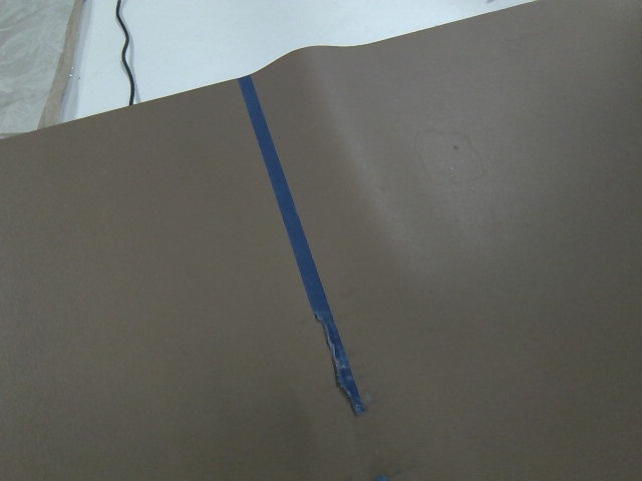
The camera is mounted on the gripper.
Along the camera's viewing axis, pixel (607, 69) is 34.3 centimeters out.
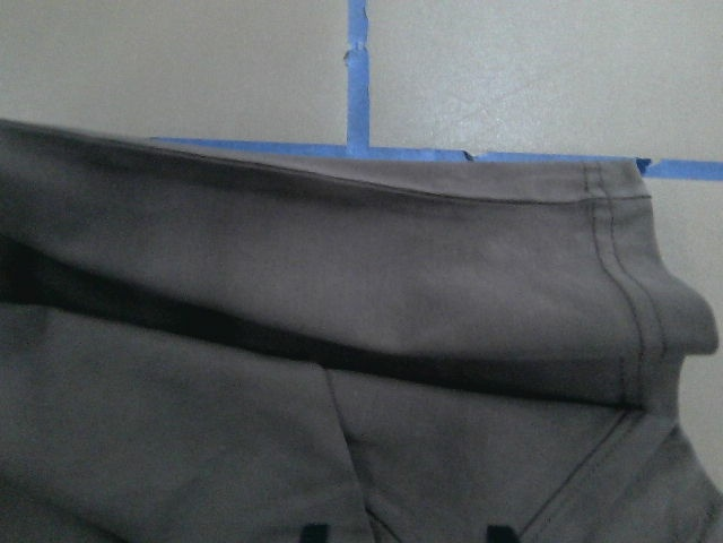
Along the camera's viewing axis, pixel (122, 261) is 18.5 centimeters out.
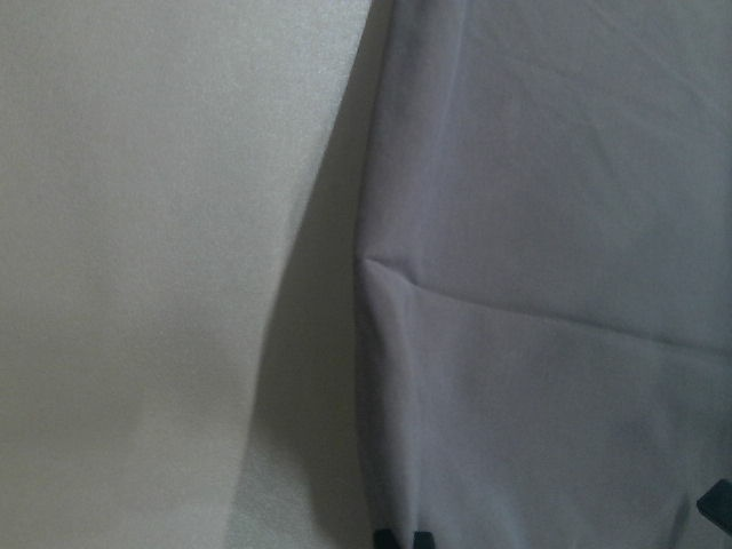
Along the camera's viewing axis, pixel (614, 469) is 26.7 centimeters out.
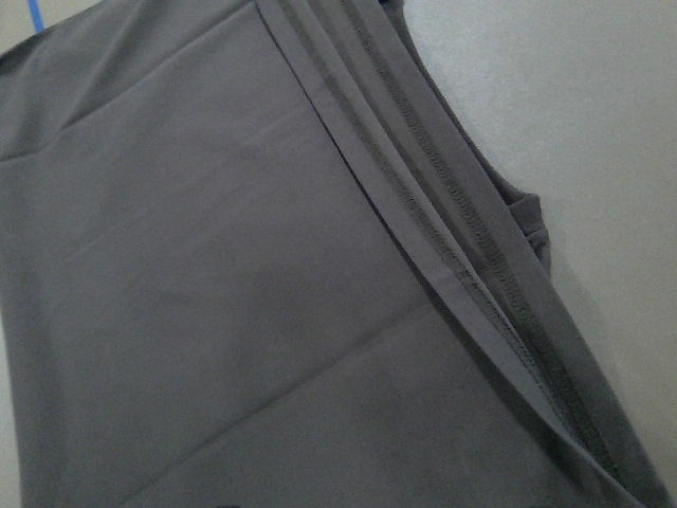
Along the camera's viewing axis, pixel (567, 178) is 25.7 centimeters out.
